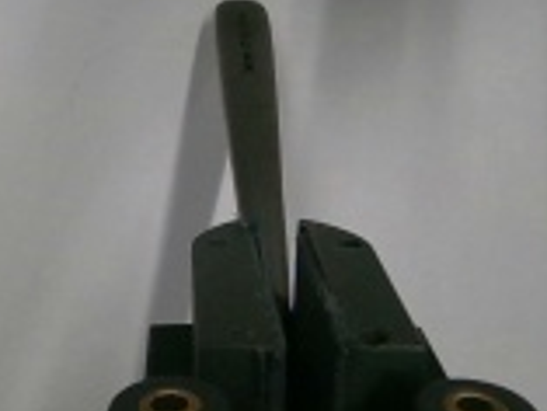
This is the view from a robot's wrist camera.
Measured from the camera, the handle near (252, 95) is 17.6 cm away.
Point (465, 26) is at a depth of 20.6 cm.
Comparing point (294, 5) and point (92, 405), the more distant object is point (294, 5).
